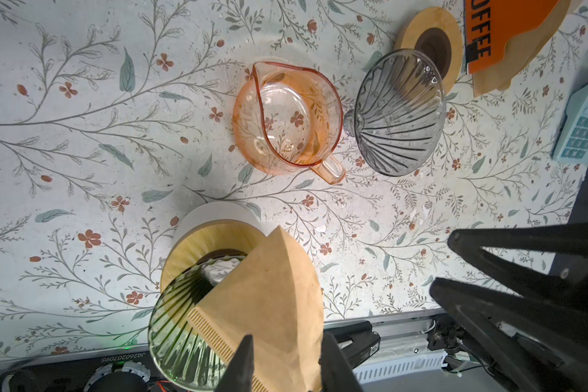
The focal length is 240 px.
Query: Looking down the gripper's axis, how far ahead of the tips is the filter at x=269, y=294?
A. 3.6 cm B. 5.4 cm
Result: A
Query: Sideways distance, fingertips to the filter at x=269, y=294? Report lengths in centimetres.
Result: Left: 0.8 cm.
